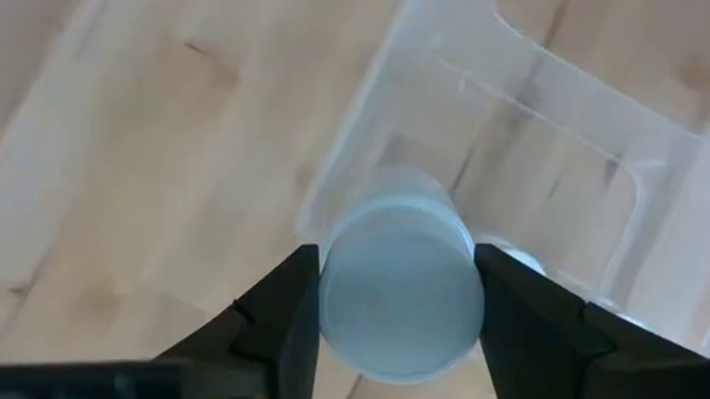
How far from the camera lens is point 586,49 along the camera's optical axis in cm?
27.4

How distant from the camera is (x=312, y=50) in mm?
255

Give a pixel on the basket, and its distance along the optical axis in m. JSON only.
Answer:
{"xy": [650, 194], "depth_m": 0.281}

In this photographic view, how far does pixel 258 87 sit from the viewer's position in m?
0.25

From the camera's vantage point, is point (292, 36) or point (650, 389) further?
point (292, 36)

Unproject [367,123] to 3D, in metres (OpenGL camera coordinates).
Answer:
(0.007, 0.043, -0.260)

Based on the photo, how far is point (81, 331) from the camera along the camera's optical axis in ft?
0.80

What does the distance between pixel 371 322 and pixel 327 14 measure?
20.5 centimetres

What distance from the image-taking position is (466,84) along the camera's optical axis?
26.6 centimetres

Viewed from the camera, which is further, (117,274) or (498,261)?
(117,274)

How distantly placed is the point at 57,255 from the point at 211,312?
8.4 centimetres

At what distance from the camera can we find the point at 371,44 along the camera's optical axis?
25.9 centimetres

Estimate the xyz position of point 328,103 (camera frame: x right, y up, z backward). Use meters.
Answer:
(-0.014, 0.053, -0.257)

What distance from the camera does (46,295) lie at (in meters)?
0.24

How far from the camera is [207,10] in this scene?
0.812 ft

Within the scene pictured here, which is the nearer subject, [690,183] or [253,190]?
[253,190]

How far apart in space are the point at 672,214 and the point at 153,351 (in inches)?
12.41

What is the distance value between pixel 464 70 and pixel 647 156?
0.418 ft
